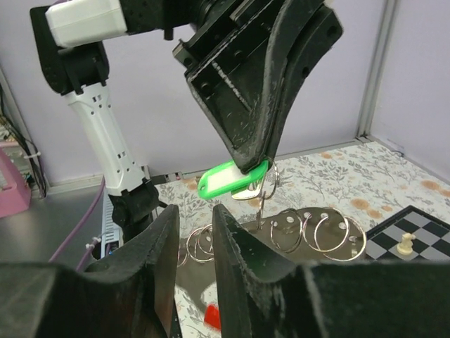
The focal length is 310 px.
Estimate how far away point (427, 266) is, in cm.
3.4
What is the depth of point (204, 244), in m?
0.63
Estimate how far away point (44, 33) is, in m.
0.43
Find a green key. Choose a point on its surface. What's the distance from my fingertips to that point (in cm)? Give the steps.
Where the fingertips would meet: pixel (195, 210), depth ≈ 14.9 cm
Green key: pixel (223, 179), depth ≈ 18.0 cm
Forward = object depth − fingertip depth = 18.0 − 14.9 = 3.1 cm
Right of the fingertips ≈ 1.7 cm
Down from the fingertips ≈ -1.4 cm
Straight-line distance = √(forward² + right² + down²) = √(3.1² + 1.7² + (-1.4)²) = 3.8 cm
